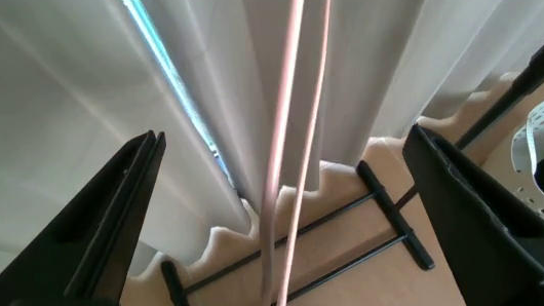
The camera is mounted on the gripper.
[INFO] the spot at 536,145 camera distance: 44.4in
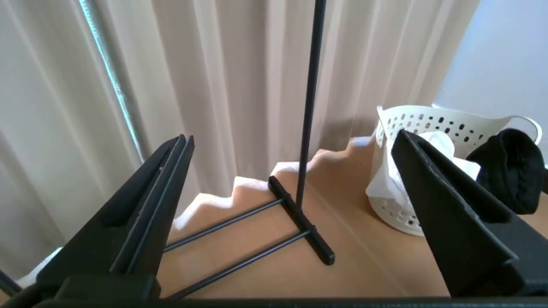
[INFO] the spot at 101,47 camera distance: 22.8in
